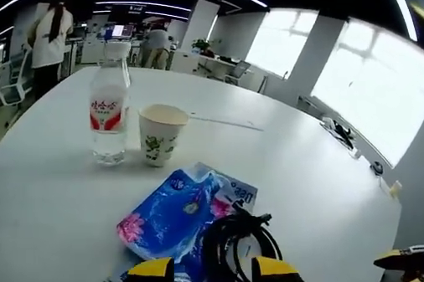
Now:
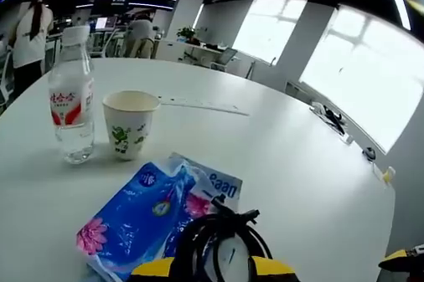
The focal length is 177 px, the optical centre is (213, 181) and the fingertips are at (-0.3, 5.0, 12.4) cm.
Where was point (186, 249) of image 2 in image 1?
[211, 243]
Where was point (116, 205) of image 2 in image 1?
[152, 203]
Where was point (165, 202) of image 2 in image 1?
[194, 204]
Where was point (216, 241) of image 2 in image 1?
[235, 238]
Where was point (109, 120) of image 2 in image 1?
[143, 129]
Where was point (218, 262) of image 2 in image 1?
[237, 255]
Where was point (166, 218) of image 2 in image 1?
[195, 217]
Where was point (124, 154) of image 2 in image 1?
[155, 161]
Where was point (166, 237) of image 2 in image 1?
[195, 231]
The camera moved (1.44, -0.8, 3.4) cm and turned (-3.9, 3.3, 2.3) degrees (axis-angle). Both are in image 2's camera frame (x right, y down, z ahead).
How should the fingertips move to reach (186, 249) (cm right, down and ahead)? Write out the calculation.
Same point in image 1: (211, 243)
Lens distortion: too large to triangulate
Estimated depth ≈ 14.7 cm
Right of the camera ≈ -2.4 cm
Down from the camera ≈ 6.0 cm
From the fingertips = (right, down, depth) - fingertips = (-2.4, 6.0, 14.7) - (-0.3, 5.0, 12.4) = (-2.1, 1.0, 2.3) cm
If I closed now, would that point be between the fingertips? no
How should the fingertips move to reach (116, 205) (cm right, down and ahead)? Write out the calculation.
Same point in image 1: (152, 203)
Lens distortion: too large to triangulate
Estimated depth ≈ 14.9 cm
Right of the camera ≈ -9.2 cm
Down from the camera ≈ 2.2 cm
From the fingertips = (right, down, depth) - fingertips = (-9.2, 2.2, 14.9) - (-0.3, 5.0, 12.4) = (-8.9, -2.8, 2.5) cm
If I closed now, would that point be between the fingertips? no
